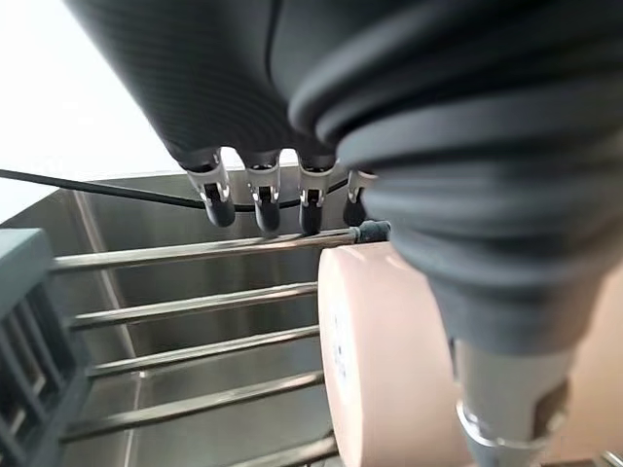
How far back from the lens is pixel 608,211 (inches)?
Pixel 608,211 sits 2.2 in from the camera.
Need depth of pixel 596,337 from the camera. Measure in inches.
From the viewpoint of this photo, pixel 596,337 is 3.6 in away.
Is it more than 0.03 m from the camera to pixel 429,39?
Yep.
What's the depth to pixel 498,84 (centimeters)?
From the lens, pixel 498,84 is about 5.2 cm away.
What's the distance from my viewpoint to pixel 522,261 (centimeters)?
In this image, the depth of pixel 522,261 is roughly 6.1 cm.
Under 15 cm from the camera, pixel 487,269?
Yep.
